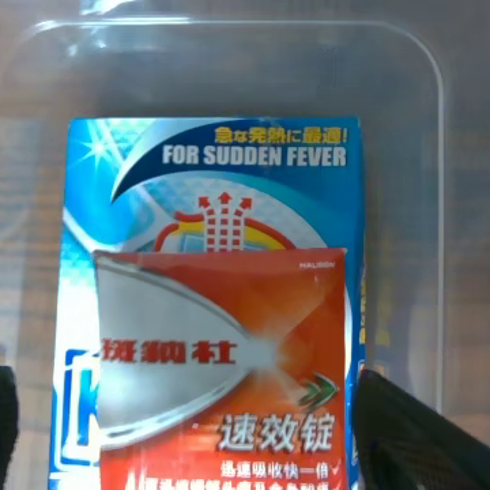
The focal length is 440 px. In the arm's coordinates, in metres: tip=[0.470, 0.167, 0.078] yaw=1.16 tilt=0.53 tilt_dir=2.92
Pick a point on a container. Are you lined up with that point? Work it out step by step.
Container: at (443, 68)
Where the gripper would land: (198, 367)
Offset right in the image ~ 0.095 m
Offset up in the image ~ 0.113 m
Image right, in the arm's axes = (cos(yaw), sin(yaw)) = (cos(1.16), sin(1.16)) = (0.399, 0.917)
Image up, in the arm's axes = (-sin(yaw), cos(yaw)) = (-0.917, 0.399)
Move = offset right * image right + offset up * image up = 0.095 * (0.399, 0.917) + 0.113 * (-0.917, 0.399) = (-0.066, 0.132) m
New position = tip + move = (0.470, 0.167) + (-0.066, 0.132) = (0.404, 0.299) m
Length of the move = sqrt((-0.066)**2 + 0.132**2) = 0.148 m
Lined up (within 0.02 m)? 0.148 >= 0.02, so no
